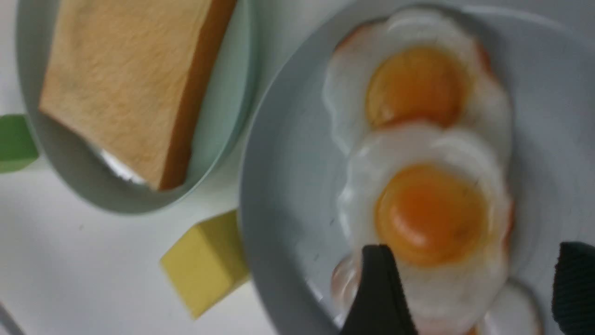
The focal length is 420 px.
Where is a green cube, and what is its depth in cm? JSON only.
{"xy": [14, 141], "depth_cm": 30.7}
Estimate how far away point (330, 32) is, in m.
0.184
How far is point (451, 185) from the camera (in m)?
0.164
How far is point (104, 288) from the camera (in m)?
0.301
